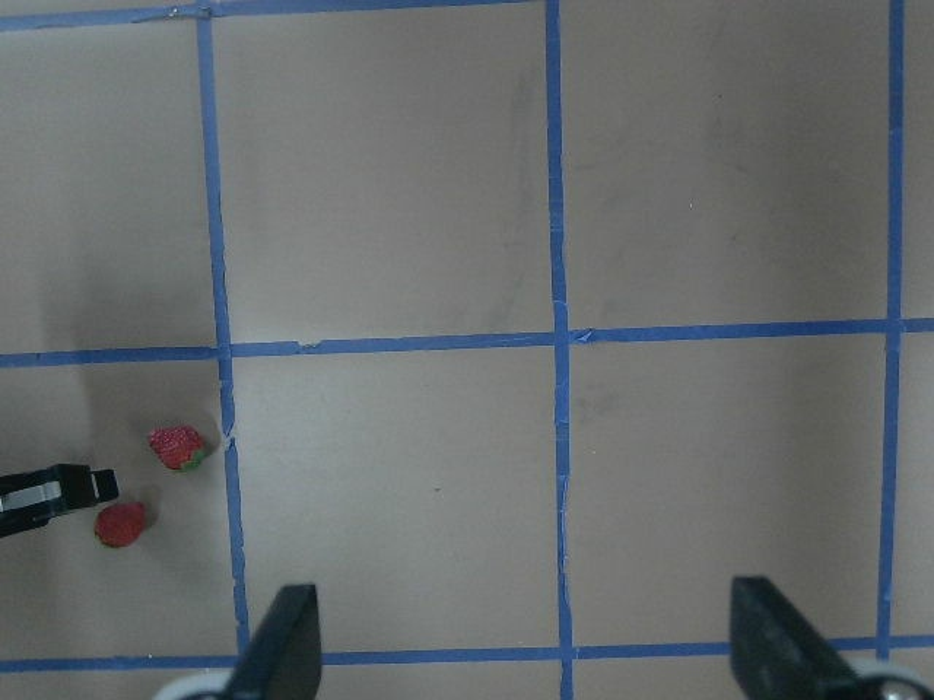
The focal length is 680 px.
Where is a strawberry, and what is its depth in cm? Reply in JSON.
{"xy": [180, 445], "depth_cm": 47.0}
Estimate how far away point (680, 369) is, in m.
0.486
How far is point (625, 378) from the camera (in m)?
0.487
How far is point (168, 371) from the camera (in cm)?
49.3
